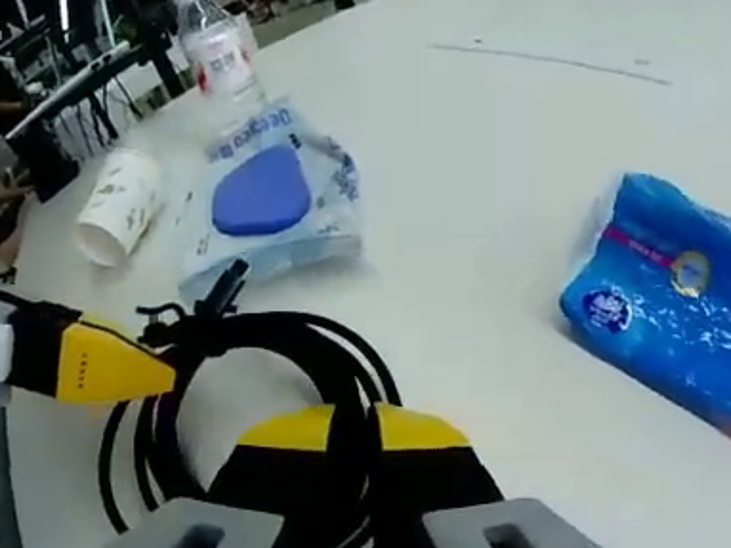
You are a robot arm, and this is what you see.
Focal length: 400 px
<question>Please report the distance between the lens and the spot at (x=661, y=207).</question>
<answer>5.0 inches</answer>
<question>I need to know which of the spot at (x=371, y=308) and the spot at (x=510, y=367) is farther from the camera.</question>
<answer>the spot at (x=371, y=308)</answer>
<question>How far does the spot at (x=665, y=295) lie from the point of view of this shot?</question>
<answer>5.2 inches</answer>
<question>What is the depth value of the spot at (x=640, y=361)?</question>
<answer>4.9 inches</answer>
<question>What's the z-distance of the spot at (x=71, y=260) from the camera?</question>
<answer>12.8 inches</answer>
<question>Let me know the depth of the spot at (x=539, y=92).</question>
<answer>11.2 inches</answer>
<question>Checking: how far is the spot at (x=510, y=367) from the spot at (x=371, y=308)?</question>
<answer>2.8 inches</answer>
